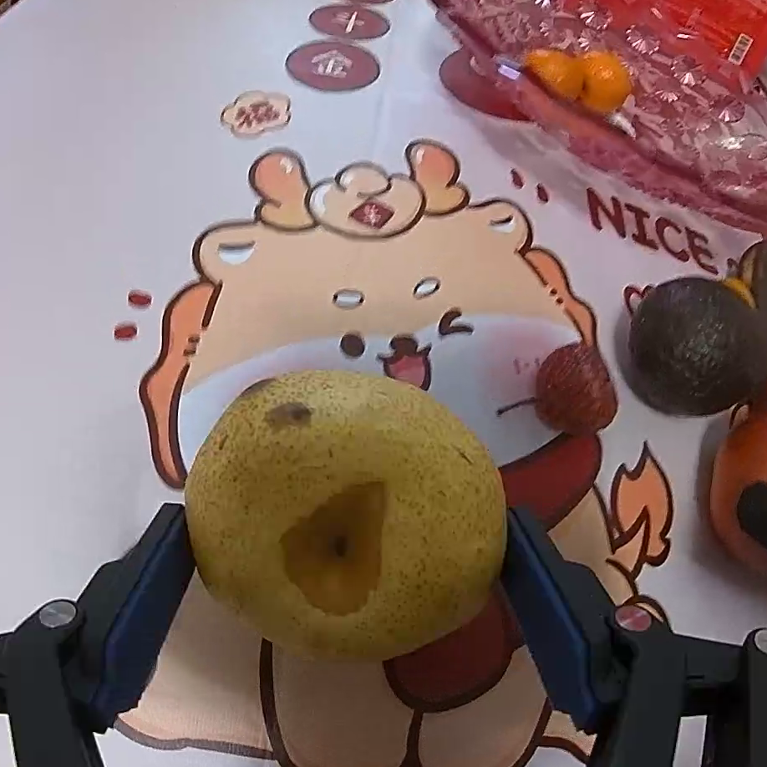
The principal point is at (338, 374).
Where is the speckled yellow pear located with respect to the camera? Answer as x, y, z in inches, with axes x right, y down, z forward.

(0.0, 0.9, 3.7)

